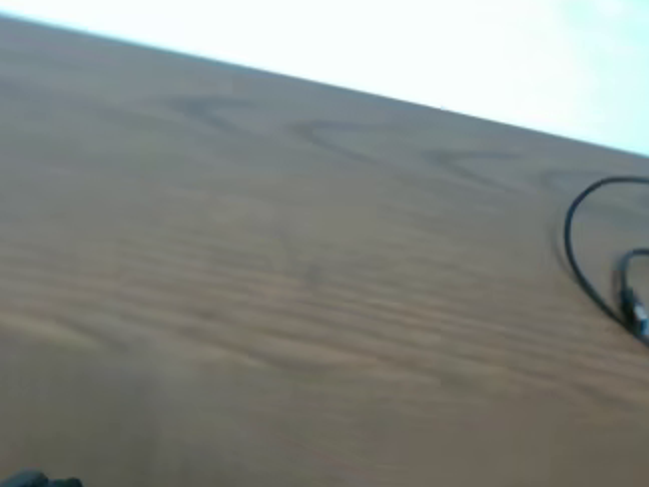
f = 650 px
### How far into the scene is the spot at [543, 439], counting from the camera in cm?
30.2 cm

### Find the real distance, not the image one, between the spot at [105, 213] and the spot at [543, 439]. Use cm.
26.0 cm

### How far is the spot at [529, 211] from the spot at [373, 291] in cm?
18.2 cm

